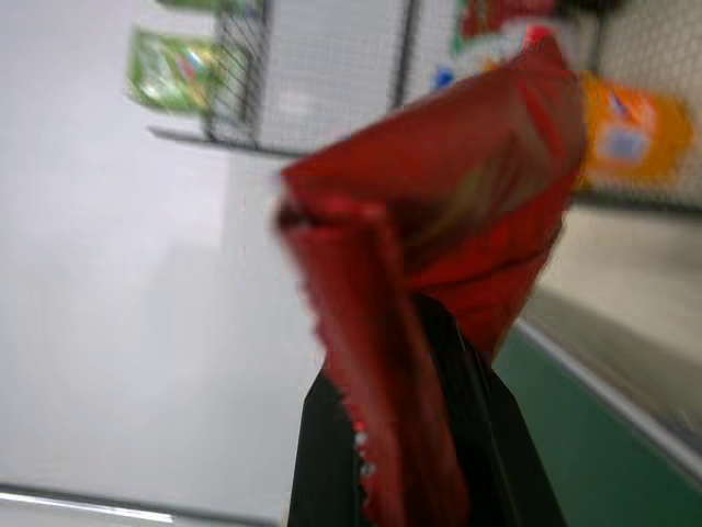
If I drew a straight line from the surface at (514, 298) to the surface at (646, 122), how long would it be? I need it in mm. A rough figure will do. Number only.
264
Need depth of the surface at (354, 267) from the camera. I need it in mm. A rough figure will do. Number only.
63
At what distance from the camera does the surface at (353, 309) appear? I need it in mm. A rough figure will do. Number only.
63
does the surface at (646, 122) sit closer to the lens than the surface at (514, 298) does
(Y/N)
N
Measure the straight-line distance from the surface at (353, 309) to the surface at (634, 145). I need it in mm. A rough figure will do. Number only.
319
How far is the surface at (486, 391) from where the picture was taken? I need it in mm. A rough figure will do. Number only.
70
